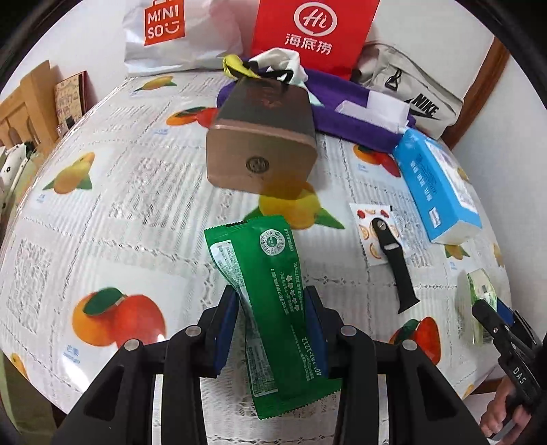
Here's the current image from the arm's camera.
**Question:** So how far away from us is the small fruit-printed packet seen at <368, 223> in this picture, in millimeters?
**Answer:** The small fruit-printed packet seen at <368, 223> has a depth from the camera of 189mm.

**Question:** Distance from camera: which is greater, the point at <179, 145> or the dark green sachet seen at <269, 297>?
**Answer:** Between the point at <179, 145> and the dark green sachet seen at <269, 297>, the greater distance from the camera belongs to the point at <179, 145>.

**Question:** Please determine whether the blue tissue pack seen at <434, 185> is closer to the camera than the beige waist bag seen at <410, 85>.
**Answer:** Yes

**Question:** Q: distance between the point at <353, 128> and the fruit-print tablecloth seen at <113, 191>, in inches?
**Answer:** Measured in 3D, the distance from the point at <353, 128> to the fruit-print tablecloth seen at <113, 191> is 11.2in.

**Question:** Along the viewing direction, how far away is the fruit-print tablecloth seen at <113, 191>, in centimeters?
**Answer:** Along the camera's viewing axis, the fruit-print tablecloth seen at <113, 191> is 15.0cm out.

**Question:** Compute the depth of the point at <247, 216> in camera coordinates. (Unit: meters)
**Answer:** The distance between the lens and the point at <247, 216> is 0.166m.

